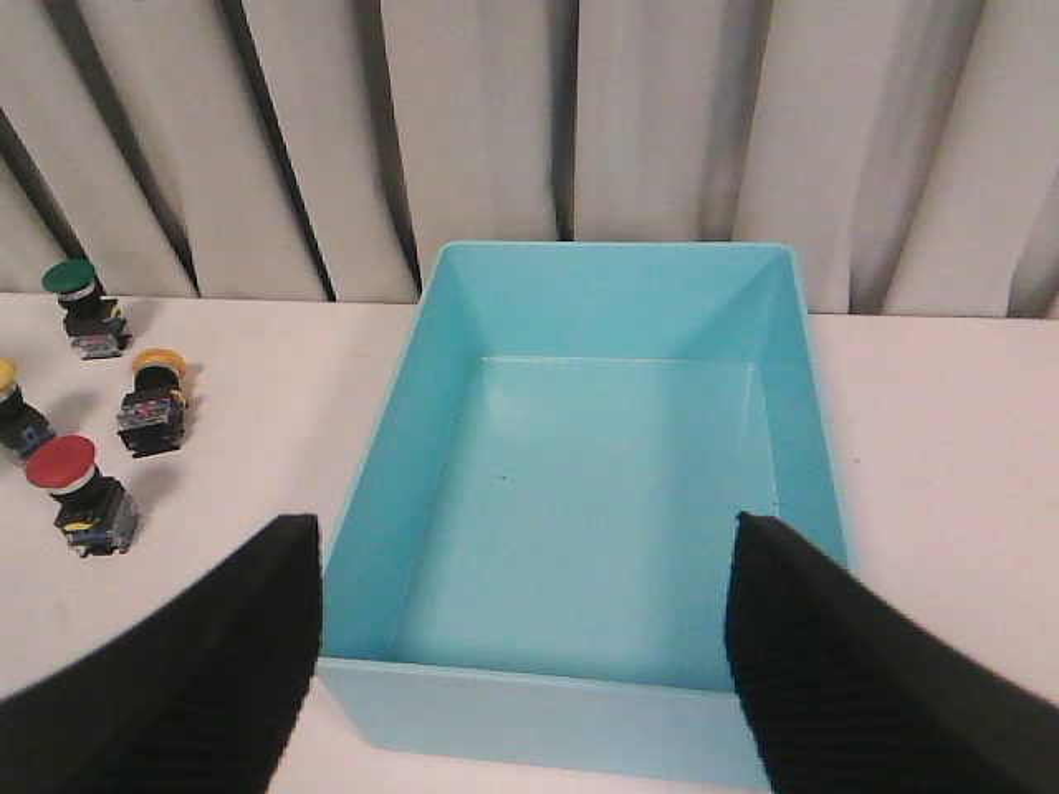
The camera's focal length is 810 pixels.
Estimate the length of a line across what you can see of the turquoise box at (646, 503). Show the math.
Physical span ≈ 23.2 cm
Edge pixels: (359, 475), (840, 523)
Apparent span = √((840 − 359)² + (523 − 475)²) = 483 px
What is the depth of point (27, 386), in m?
0.637
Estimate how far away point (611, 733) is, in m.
0.355
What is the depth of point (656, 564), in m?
0.475
